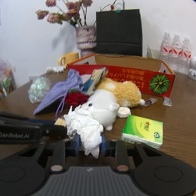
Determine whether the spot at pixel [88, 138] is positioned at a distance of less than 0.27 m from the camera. yes
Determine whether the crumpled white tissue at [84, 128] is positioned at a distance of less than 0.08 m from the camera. no
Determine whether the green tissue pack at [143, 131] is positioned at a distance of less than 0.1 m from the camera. no
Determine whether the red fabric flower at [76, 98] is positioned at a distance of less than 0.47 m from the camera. yes
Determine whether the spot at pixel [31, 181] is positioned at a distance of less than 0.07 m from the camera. yes
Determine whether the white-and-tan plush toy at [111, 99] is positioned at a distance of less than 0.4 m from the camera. yes
